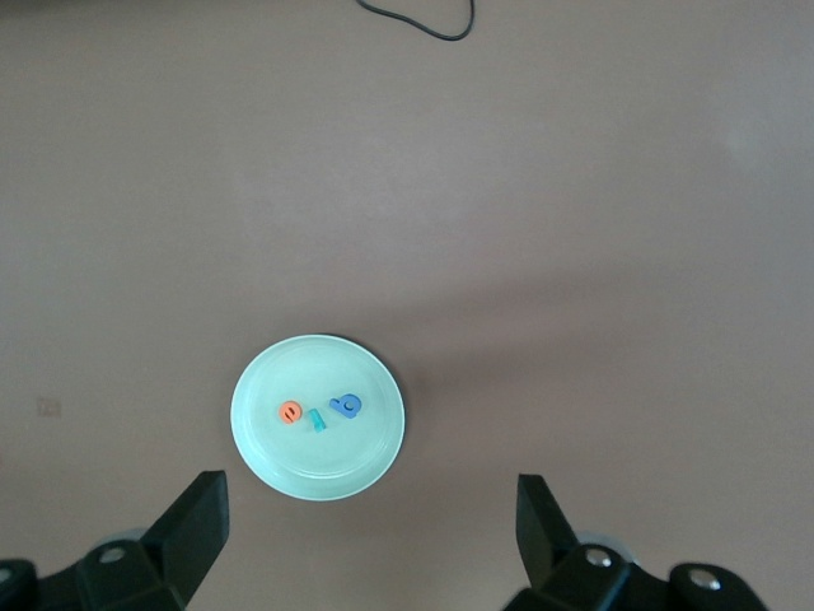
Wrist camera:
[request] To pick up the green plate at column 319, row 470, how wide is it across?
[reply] 0.199 m.
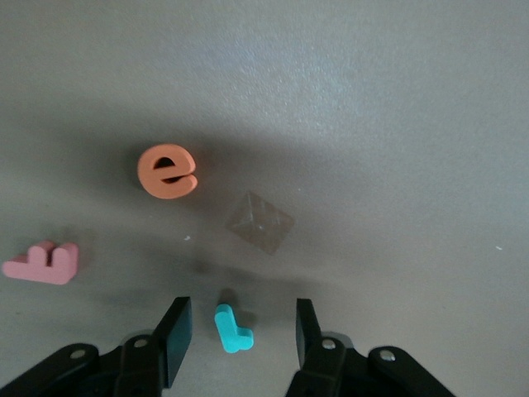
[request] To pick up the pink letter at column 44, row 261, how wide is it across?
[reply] 0.020 m.
